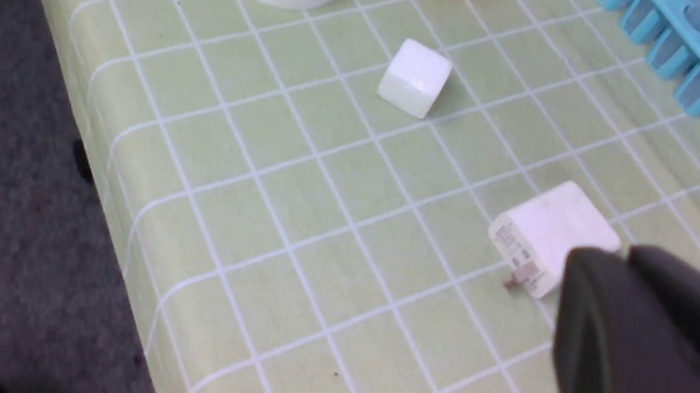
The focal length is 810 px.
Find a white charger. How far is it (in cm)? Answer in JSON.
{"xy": [553, 236], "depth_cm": 45.2}
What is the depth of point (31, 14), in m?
1.46
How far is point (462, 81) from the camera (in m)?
0.54
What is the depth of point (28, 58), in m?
1.41
